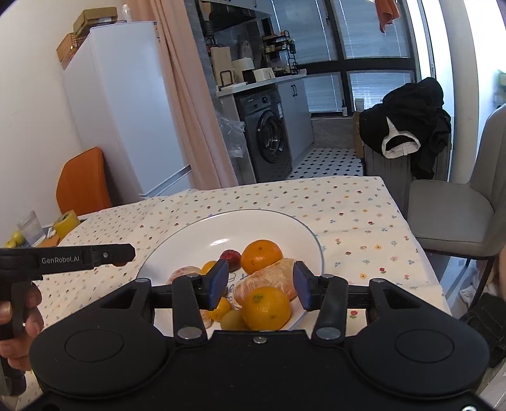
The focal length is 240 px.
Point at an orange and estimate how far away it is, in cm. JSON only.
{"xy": [262, 253], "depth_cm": 23.4}
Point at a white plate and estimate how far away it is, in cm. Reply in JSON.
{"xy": [199, 243], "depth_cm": 29.5}
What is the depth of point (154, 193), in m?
1.055
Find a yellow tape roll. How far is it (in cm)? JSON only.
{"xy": [69, 220], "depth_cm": 47.0}
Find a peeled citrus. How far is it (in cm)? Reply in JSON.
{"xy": [215, 315], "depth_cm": 19.7}
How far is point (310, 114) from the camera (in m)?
2.553
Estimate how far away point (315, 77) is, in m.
2.366
